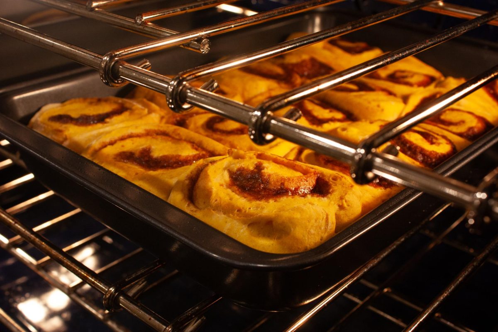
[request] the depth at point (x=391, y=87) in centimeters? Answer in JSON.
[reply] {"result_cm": 50.4}
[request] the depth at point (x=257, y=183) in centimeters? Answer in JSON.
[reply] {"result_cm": 35.5}
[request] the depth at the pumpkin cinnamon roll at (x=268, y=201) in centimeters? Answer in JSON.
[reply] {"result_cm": 34.3}
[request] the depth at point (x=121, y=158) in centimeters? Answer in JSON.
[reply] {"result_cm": 39.7}
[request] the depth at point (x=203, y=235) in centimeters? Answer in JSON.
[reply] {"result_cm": 31.1}
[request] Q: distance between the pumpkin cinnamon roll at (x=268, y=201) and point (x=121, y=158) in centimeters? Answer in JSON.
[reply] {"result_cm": 9.6}
